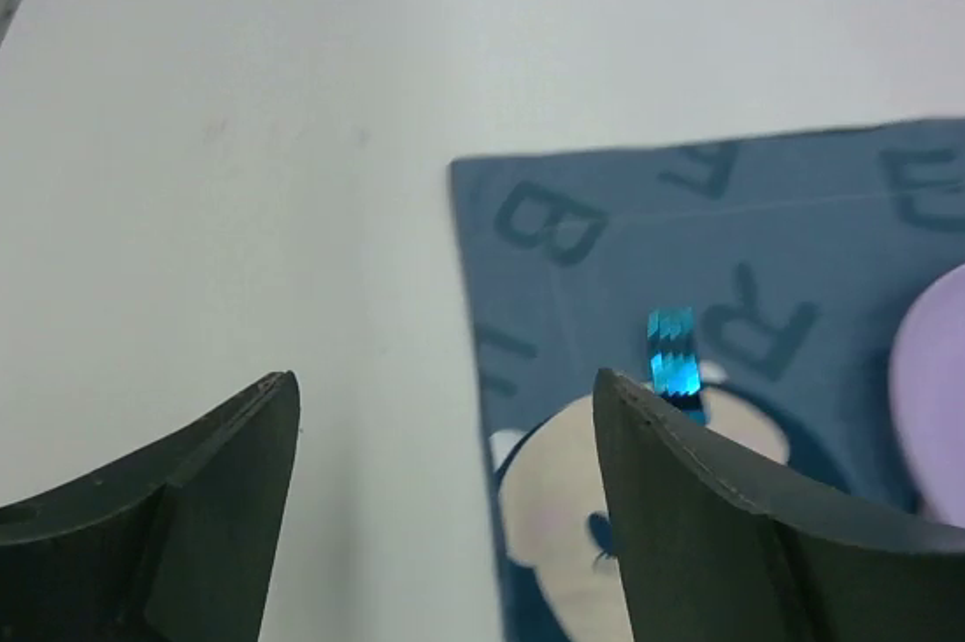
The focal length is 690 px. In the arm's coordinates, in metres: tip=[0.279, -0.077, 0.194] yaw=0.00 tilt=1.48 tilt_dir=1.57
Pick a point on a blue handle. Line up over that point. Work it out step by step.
Blue handle: at (672, 356)
Spot straight below the gripper: (438, 570)
Error right in the picture ≈ 0.110 m
Error up in the picture ≈ 0.096 m
Picture right, in the arm's axes = (cos(yaw), sin(yaw)) = (cos(0.00), sin(0.00)) = (1.000, 0.000)
Picture up, in the arm's axes = (-sin(yaw), cos(yaw)) = (0.000, 1.000)
Move = error right * picture right + error up * picture up = 0.110 * (1.000, 0.000) + 0.096 * (0.000, 1.000) = (0.110, 0.096) m
New position = tip + move = (0.279, -0.077) + (0.110, 0.096) = (0.389, 0.019) m
Distance to move = sqrt(0.110^2 + 0.096^2) = 0.146 m
Lined up before moving (within 0.02 m)? 0.146 >= 0.02, so no
